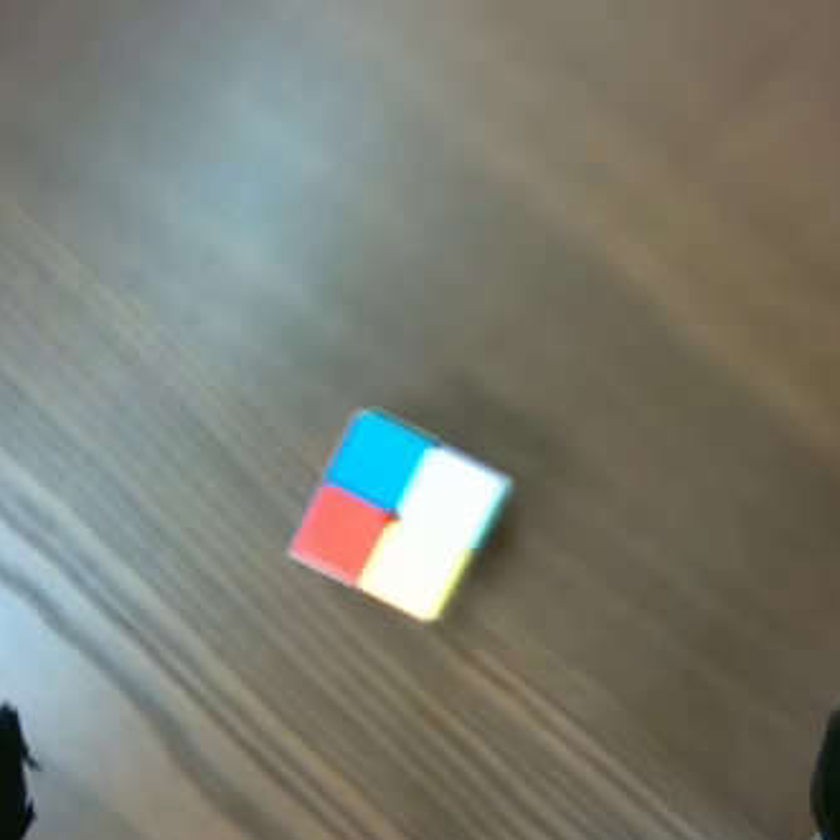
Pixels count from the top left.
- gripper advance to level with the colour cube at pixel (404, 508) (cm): 17
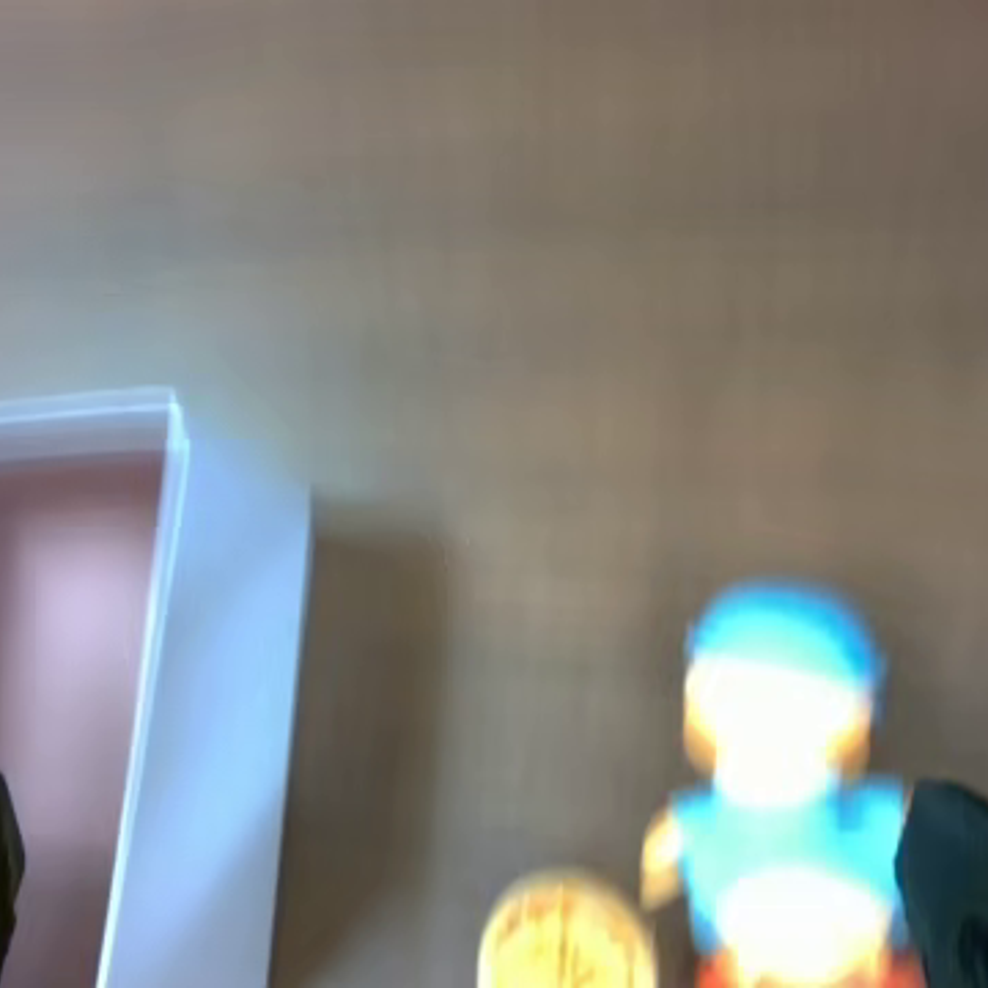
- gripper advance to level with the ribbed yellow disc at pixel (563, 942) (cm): 10
